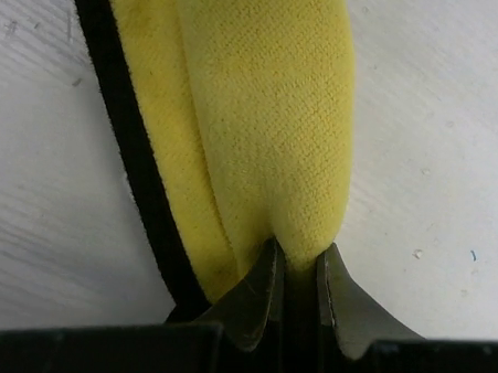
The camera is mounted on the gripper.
### The gripper must shift which way to line up with the yellow towel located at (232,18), left or right?
left

### How far to go forward till I'm level with the yellow towel? Give it in cm. Digits only.
3.5

